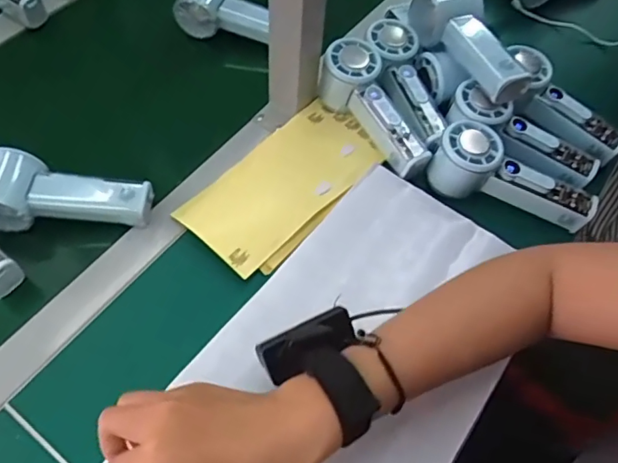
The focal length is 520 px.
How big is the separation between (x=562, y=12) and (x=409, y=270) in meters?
0.458

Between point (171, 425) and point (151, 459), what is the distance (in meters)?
0.021

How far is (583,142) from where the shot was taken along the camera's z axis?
0.549m

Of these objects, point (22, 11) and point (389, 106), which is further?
point (22, 11)

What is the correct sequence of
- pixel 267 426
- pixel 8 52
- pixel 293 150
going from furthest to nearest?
pixel 8 52 → pixel 293 150 → pixel 267 426

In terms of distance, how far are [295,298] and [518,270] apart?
182 mm

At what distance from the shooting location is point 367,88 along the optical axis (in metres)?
0.528

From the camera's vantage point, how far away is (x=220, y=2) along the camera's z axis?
60.9 cm

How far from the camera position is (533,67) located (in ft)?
1.822

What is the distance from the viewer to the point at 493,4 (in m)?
0.667

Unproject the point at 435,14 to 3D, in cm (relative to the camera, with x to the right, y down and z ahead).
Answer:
(13.5, -23.3, 56.2)

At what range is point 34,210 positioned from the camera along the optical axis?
45.7 cm

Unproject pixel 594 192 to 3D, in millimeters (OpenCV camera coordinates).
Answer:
(279, -39, 518)

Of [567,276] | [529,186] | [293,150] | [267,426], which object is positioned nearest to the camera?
[267,426]

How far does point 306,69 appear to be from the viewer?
0.545m

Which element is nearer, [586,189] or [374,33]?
[586,189]

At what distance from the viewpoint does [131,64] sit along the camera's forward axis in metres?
0.707

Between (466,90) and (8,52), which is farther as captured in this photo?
(8,52)

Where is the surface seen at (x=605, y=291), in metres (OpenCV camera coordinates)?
(0.190, 0.038, 0.340)

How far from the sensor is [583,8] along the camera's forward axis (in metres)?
0.718

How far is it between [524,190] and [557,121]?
11.2 centimetres

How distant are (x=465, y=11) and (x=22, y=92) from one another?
0.545 m

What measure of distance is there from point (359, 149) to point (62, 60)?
40.4 centimetres
